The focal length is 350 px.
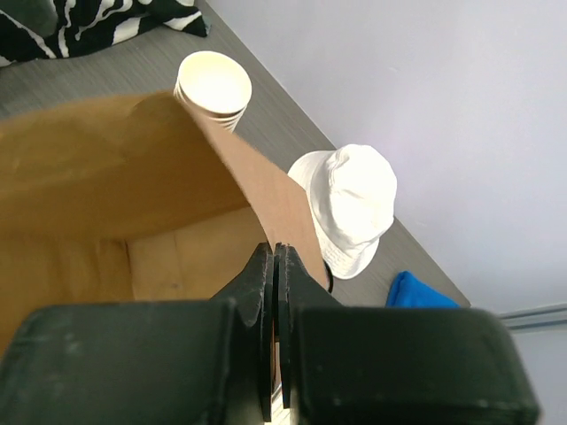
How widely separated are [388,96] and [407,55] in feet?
0.250

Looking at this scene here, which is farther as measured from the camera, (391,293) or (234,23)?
(234,23)

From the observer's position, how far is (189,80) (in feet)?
1.303

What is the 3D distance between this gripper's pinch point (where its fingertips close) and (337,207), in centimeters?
42.5

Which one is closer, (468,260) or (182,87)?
(182,87)

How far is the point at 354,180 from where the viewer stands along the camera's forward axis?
56.6 cm

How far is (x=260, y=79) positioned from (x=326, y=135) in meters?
0.186

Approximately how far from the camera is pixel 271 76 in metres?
0.760

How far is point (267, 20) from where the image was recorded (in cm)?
69.2

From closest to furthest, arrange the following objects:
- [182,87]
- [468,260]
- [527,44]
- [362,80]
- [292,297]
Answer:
[292,297] → [182,87] → [527,44] → [362,80] → [468,260]

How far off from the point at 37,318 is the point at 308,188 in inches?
24.23

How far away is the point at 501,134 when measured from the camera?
0.529m

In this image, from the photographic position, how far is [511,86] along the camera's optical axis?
0.487 metres

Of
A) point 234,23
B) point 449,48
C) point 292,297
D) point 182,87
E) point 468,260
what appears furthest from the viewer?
point 234,23

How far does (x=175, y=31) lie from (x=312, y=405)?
79.8 centimetres

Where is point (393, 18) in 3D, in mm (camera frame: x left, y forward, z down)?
(-171, 540, -305)

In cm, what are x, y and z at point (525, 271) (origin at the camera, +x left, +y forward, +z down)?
(-43.6, 62.1, 10.7)

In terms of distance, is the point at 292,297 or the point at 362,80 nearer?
the point at 292,297

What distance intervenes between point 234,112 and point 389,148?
369 mm

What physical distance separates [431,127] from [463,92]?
7.7cm

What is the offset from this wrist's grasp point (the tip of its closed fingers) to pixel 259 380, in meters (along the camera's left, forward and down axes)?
(0.002, -0.089, 0.011)

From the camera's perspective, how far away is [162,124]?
0.143 metres

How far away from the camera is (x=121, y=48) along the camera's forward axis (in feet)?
2.051

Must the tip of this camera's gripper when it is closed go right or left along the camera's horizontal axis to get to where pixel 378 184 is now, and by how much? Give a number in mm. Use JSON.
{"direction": "right", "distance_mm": 159}

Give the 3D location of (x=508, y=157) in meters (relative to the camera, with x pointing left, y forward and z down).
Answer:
(-0.352, 0.539, -0.087)

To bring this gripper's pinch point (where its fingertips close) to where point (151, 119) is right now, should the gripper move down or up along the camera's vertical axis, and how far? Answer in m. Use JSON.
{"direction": "up", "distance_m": 0.055}

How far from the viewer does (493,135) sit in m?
0.538
